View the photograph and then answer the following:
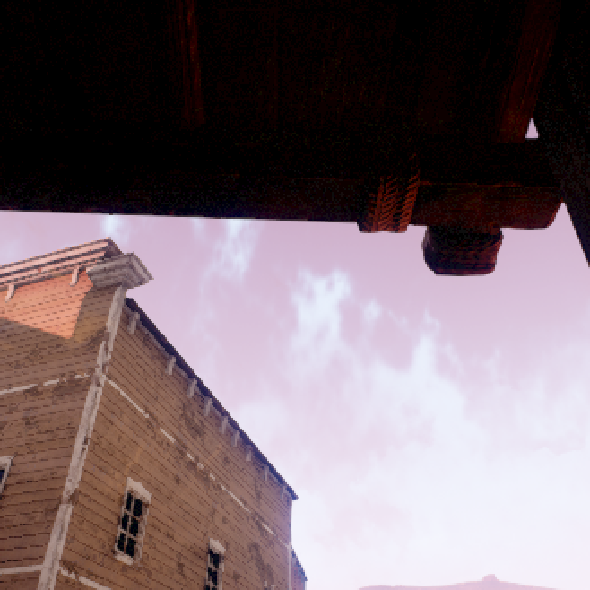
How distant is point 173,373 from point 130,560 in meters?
5.03

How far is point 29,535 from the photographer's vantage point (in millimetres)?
9817

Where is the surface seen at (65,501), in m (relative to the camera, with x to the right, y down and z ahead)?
(-4.15, 3.77, 10.04)

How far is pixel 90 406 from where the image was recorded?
37.4ft

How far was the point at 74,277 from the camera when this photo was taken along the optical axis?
14.4m

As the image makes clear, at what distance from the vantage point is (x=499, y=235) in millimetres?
1855

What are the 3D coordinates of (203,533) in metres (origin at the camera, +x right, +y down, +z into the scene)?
(-2.42, 6.33, 14.42)

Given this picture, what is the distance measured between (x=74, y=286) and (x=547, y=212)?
46.0 feet

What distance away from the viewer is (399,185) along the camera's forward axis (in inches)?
61.5

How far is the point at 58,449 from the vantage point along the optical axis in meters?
11.0

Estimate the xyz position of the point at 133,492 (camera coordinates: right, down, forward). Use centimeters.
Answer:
(-350, 432, 1202)

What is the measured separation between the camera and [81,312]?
13.5 meters

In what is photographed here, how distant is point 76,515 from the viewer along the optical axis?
1016 centimetres

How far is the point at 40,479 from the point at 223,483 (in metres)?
6.61

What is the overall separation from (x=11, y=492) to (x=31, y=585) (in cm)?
207

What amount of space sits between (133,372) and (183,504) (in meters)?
3.63

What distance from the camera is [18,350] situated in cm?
1337
